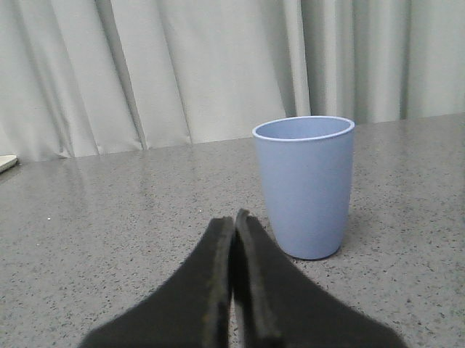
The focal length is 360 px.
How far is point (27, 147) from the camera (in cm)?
68.6
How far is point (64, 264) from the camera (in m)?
0.33
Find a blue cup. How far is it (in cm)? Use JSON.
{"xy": [304, 185], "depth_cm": 25.7}
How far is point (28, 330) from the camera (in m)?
0.25
